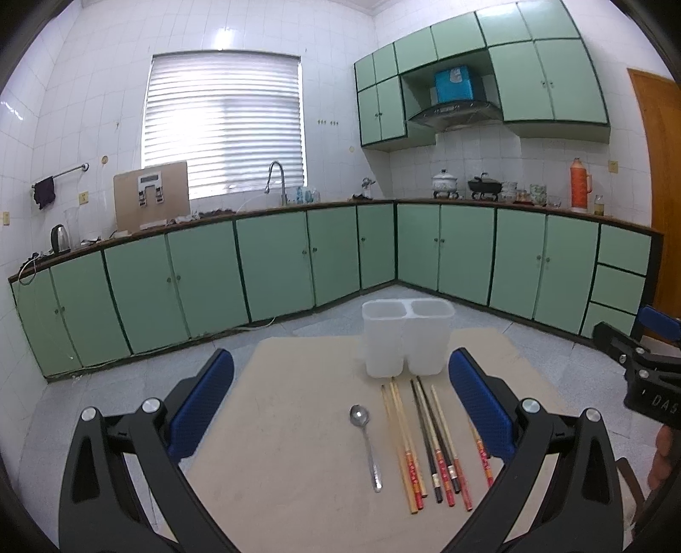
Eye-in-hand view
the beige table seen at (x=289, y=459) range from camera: 11 in
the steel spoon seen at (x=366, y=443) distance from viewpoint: 12 in
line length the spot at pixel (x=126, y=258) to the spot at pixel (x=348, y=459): 61 in
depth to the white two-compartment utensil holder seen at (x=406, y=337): 16 in
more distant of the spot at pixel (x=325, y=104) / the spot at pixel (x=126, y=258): The spot at pixel (x=325, y=104)
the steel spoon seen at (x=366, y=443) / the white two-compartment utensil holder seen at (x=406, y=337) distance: 7 in
